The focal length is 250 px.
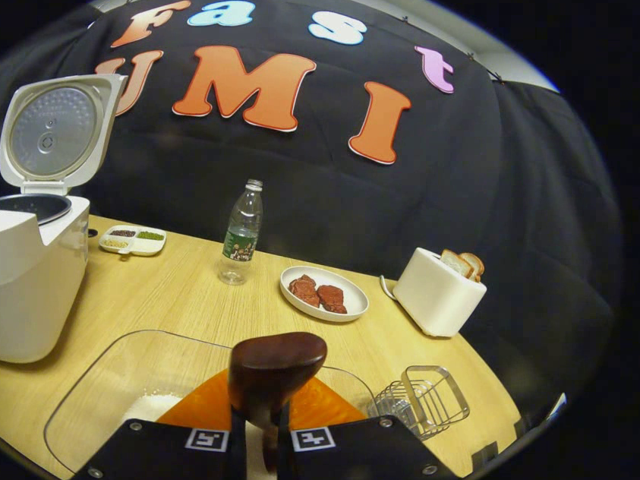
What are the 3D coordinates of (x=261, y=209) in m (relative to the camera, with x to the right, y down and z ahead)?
(-0.104, -0.064, 0.428)

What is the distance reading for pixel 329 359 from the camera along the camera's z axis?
1.028ft

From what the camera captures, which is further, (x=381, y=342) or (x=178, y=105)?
(x=178, y=105)

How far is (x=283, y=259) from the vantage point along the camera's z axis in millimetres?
663

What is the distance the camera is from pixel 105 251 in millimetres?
380

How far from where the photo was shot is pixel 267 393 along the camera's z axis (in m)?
0.069

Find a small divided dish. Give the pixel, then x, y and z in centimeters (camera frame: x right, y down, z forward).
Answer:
[133,239], at (-43.4, -0.9, 45.1)

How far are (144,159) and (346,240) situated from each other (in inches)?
25.95

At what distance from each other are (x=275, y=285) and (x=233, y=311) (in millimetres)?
144

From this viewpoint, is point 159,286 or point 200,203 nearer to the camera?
point 159,286

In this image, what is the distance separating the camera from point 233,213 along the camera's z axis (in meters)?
0.410

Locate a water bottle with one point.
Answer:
[242, 233]

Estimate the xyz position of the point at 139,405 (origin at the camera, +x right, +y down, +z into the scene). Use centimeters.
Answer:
(-15.7, 17.9, 12.8)

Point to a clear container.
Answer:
(111, 381)

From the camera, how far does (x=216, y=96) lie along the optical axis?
1.661 ft

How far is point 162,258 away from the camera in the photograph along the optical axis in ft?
1.464

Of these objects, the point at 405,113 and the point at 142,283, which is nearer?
the point at 142,283

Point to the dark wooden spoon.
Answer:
(277, 367)

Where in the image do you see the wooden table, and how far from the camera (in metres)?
[172, 298], 0.331 metres

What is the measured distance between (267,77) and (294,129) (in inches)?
7.67

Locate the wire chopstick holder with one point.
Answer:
[429,398]

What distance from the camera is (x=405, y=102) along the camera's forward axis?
2.040 ft

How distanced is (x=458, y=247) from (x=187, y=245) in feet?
3.026
